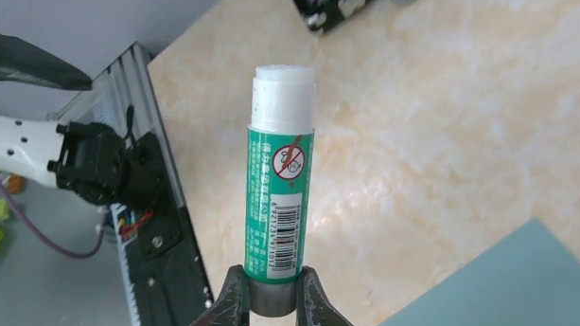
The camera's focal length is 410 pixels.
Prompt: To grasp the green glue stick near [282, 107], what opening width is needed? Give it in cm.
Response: 1.8

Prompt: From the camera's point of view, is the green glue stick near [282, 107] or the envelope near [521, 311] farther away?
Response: envelope

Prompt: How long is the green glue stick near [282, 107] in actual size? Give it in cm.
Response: 7.5

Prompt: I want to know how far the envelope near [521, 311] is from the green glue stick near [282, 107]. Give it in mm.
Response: 322

